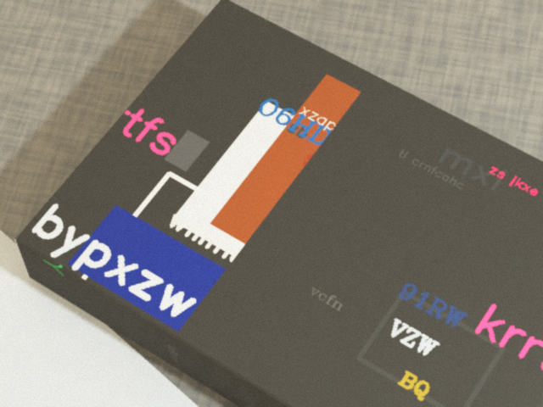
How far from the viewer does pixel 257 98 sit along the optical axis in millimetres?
582

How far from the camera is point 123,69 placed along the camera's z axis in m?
0.63

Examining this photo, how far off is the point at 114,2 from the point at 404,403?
0.25m

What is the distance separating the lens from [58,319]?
1.864 feet

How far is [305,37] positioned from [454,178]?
12.0cm

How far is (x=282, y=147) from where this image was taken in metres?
0.57

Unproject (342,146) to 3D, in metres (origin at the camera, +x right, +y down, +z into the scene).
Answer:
(0.029, -0.024, 0.569)

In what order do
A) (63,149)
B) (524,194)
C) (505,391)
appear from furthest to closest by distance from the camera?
(63,149), (524,194), (505,391)

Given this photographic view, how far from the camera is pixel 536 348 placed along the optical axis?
520 millimetres

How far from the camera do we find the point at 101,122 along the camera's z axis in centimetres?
61.8

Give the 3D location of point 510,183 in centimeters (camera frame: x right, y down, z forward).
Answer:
(9.7, -0.8, 55.8)

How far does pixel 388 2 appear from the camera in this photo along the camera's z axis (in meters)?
0.65

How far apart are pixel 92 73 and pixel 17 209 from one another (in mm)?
78

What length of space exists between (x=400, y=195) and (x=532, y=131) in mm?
89

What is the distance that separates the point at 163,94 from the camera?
58.4cm

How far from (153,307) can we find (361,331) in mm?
80

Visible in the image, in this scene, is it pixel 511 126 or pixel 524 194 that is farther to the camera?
pixel 511 126

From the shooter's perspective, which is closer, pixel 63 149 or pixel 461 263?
pixel 461 263

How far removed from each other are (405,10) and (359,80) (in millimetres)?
77

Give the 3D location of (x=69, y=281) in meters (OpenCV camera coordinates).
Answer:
(-0.081, 0.031, 0.551)

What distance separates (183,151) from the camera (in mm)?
569

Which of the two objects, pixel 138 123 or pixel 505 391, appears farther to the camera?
pixel 138 123

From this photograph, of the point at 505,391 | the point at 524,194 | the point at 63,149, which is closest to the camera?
the point at 505,391
